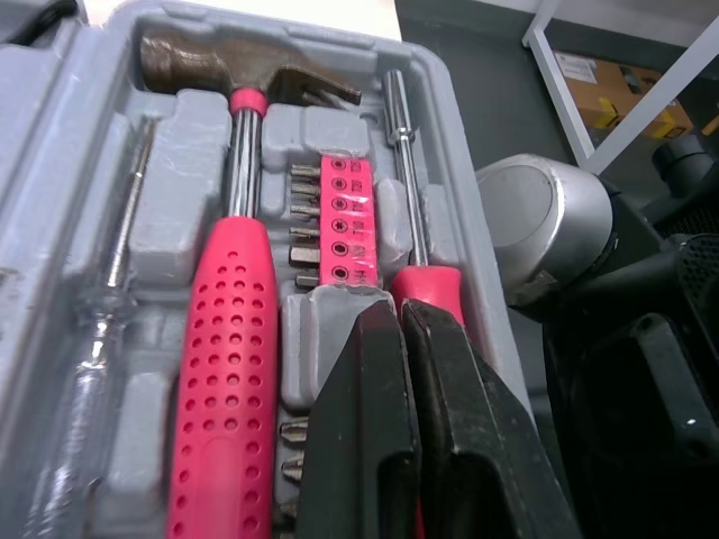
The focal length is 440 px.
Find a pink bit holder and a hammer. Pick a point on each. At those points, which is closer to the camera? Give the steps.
Pink bit holder: pixel (344, 212), depth ≈ 12.5 cm
Hammer: pixel (231, 337), depth ≈ 9.9 cm
Comparison: 9.9 < 12.5
Closer to the camera: hammer
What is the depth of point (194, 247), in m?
0.111
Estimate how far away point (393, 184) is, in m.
0.136
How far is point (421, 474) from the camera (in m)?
0.061
